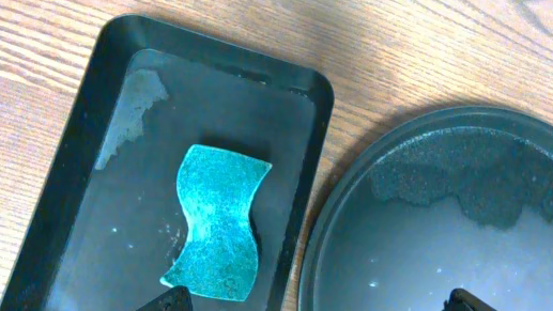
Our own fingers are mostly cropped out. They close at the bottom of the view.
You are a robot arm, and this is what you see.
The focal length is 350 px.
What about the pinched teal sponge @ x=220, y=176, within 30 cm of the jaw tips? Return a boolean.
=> True
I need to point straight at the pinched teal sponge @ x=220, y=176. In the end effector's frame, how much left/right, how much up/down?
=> Left by 7.8 cm / down by 4.4 cm
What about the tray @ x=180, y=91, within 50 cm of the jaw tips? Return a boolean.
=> True
